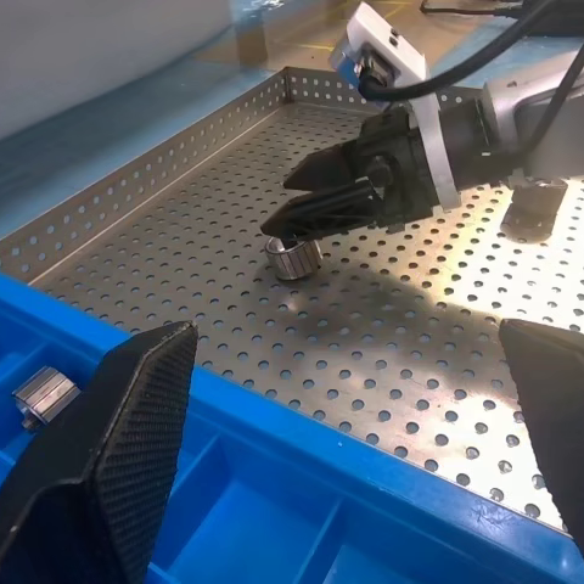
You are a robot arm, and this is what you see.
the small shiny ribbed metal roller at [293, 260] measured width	3.6 cm
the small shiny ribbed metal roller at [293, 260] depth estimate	32.0 cm
